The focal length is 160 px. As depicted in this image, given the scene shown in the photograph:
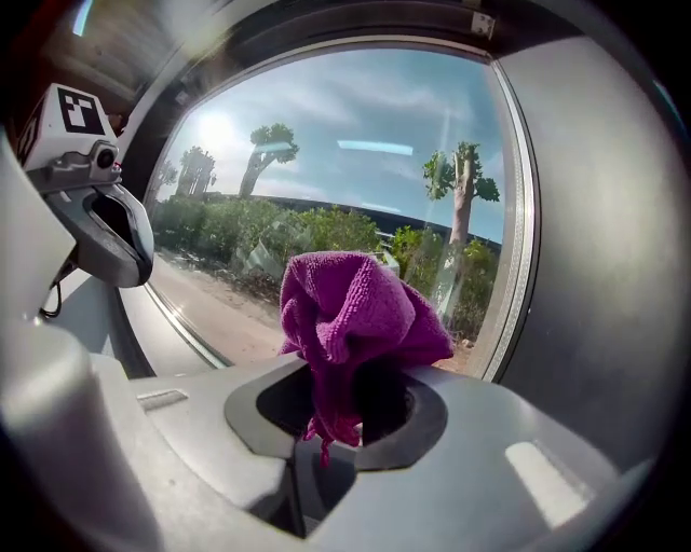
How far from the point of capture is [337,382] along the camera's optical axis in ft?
0.259

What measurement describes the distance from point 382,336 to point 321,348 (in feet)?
0.107

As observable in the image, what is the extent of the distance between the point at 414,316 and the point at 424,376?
31mm

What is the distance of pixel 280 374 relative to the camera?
65 mm

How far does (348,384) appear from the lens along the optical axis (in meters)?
0.079

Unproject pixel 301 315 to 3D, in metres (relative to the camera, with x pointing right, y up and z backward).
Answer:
(-0.022, -0.022, -0.084)

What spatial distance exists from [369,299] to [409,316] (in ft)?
0.083

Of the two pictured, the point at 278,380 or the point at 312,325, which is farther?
the point at 312,325

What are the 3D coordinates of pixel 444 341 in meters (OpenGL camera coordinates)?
(0.059, -0.039, -0.082)

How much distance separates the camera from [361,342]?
0.080 m

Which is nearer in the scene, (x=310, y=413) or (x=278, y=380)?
(x=278, y=380)

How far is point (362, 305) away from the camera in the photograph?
7.6 cm

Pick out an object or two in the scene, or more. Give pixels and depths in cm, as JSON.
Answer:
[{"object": "purple cloth", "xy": [356, 312], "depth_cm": 7.5}]

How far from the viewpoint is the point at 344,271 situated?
0.084 meters

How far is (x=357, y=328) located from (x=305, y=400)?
0.177 ft

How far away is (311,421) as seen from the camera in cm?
8.3

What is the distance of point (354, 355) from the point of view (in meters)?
0.079
